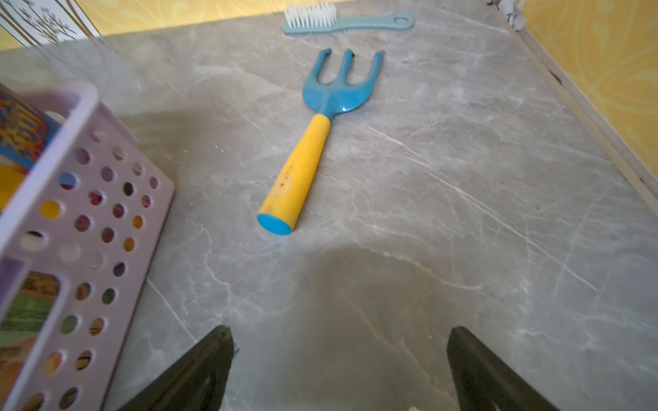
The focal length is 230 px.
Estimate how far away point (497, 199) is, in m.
0.175
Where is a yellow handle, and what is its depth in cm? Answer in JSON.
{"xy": [284, 201], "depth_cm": 15.9}
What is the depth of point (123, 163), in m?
0.149
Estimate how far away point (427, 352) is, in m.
0.134
